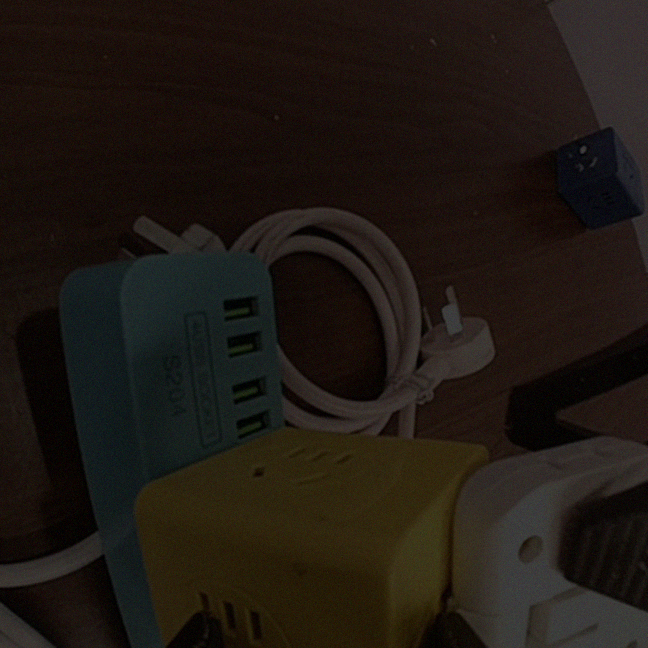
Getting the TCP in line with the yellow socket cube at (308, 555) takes 0.1 inches to the left and 1.0 inches up.
